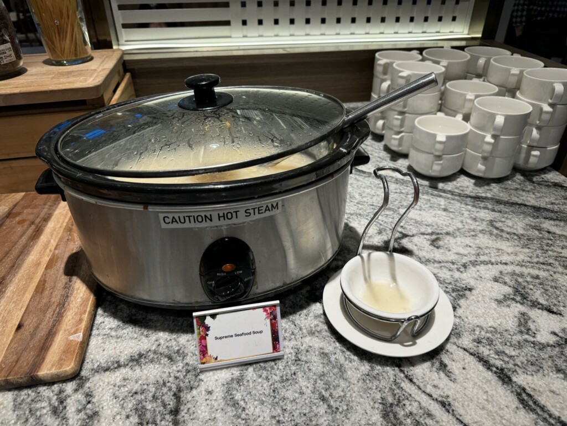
Prompt: Not the pixel distance, the real one: how far is the spot at 467,220 from the white ceramic cup seen at 390,275?
Response: Around 0.242 m.

Prompt: Please tell me the depth of the spot at 49,295 as seen from the camera.
Response: The spot at 49,295 sits about 0.596 m away.

Prompt: Measure the spot at 160,324 to the metal ladle seen at 379,105, straight line.
Response: Just about 0.359 m.

Prompt: depth of the white ceramic cup seen at 390,275
Response: Roughly 0.592 m from the viewpoint.

Prompt: Tell me if the metal ladle is beyond 0.26 m from the camera. Yes or no?
Response: Yes

Prompt: Camera-to-white saucer range?
Response: Maybe 0.531 m.

Prompt: Quick sanity check: the spot at 467,220 more than 1.2 m out from the camera? Yes or no?
Response: No

Prompt: depth from camera for the spot at 160,324
Response: The depth is 0.577 m.

